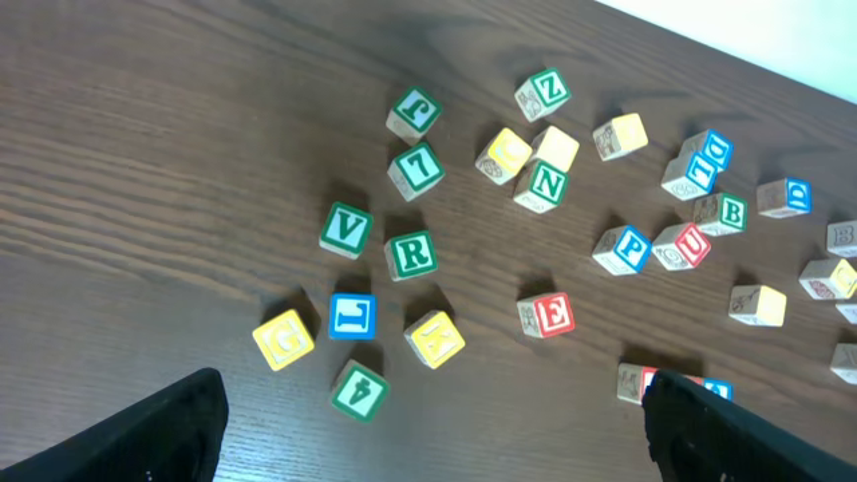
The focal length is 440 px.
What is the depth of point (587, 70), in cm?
41.3
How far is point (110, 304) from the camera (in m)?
0.287
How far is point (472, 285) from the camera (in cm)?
35.3
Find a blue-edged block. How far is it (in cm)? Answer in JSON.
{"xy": [352, 307], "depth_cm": 29.7}
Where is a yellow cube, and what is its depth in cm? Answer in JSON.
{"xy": [433, 336], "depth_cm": 30.8}
